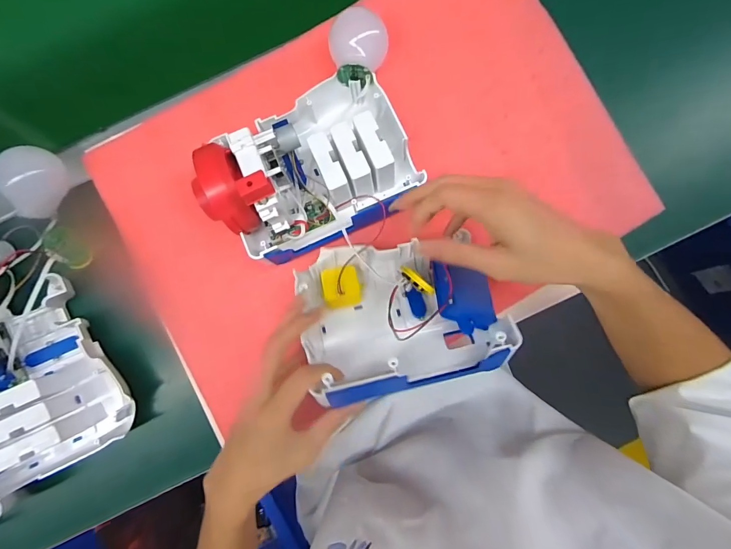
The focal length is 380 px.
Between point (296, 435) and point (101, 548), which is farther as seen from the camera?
point (101, 548)

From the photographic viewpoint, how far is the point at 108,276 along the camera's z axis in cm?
43.4

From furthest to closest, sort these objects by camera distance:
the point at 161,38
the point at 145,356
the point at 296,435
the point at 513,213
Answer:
the point at 161,38 → the point at 145,356 → the point at 296,435 → the point at 513,213

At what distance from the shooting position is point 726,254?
0.964 metres

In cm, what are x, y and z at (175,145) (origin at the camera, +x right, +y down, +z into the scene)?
(-20.3, -13.8, 40.3)

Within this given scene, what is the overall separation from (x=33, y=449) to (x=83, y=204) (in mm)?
252

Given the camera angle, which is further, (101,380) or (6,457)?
(101,380)

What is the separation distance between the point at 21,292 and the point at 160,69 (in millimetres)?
371

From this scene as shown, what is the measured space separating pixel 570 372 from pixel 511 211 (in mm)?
181

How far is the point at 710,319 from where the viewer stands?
115.7cm

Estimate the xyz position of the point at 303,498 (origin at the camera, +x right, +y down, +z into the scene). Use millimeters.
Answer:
(-84, 304, 512)

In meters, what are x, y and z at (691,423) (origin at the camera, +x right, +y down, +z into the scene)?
(0.256, 0.117, 0.296)

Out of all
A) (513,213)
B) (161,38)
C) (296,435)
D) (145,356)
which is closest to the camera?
(513,213)

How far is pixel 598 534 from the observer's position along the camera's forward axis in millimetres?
246

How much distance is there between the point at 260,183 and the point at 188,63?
15.13 inches

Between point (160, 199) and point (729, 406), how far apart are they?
0.548 metres

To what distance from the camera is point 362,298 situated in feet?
1.251

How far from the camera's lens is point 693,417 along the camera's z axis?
0.297 meters

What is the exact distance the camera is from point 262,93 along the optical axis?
41.4 cm

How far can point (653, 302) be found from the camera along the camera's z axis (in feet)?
0.980

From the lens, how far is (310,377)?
1.001 ft

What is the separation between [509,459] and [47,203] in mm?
525

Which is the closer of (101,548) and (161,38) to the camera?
(161,38)
